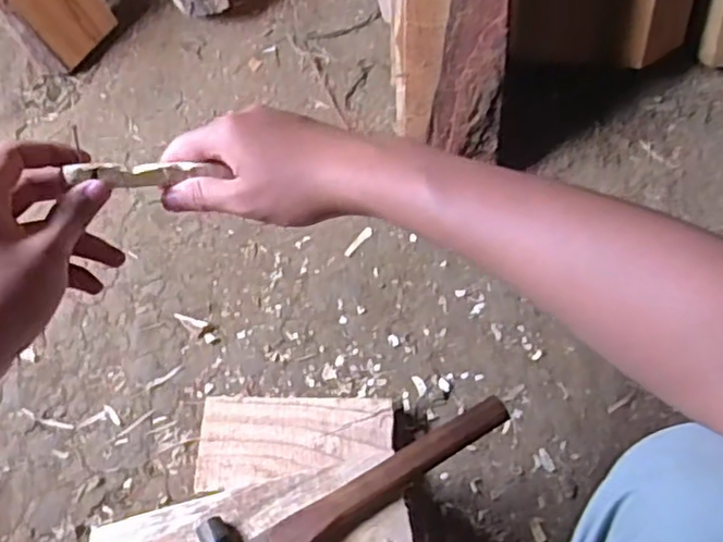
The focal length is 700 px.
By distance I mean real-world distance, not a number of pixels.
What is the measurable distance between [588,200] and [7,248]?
30.4 cm

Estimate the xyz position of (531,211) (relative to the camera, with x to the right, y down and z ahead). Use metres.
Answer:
(0.084, -0.029, 0.338)

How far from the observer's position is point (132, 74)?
100.9 centimetres

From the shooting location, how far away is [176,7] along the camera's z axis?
1038 millimetres

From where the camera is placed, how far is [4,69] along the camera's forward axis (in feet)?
3.373

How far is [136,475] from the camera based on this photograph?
0.745m

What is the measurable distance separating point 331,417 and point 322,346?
10.2 centimetres

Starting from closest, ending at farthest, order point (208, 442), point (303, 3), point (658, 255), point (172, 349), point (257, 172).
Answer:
point (658, 255)
point (257, 172)
point (208, 442)
point (172, 349)
point (303, 3)

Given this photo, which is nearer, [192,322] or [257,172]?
[257,172]

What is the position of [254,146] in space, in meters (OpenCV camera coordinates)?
(-0.064, -0.075, 0.420)

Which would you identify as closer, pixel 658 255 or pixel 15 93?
pixel 658 255

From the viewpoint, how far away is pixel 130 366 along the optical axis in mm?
798

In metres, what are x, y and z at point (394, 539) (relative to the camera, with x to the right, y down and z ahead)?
(0.028, 0.222, 0.575)

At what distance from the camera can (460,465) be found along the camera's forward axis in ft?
2.379

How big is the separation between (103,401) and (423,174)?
0.556 m

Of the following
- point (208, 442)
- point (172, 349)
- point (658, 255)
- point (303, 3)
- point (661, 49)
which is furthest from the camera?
point (303, 3)

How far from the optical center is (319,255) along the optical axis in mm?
848

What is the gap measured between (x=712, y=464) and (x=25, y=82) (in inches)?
40.78

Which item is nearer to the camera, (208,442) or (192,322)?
(208,442)

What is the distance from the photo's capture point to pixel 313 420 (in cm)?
71.3

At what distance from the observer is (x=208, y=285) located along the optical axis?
843mm

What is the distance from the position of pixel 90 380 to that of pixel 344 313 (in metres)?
0.294

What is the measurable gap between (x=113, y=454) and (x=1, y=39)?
26.02 inches
